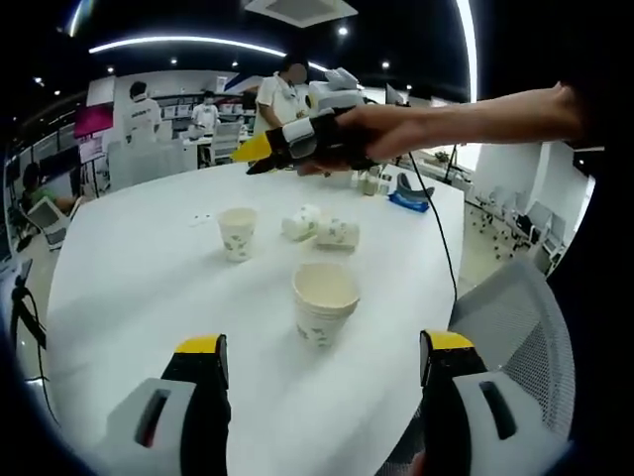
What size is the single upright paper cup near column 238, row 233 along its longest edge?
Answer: roughly 3.9 in
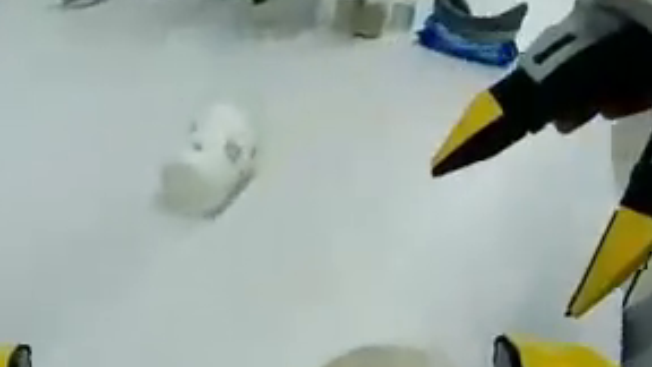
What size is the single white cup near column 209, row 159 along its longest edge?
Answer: roughly 4.0 in
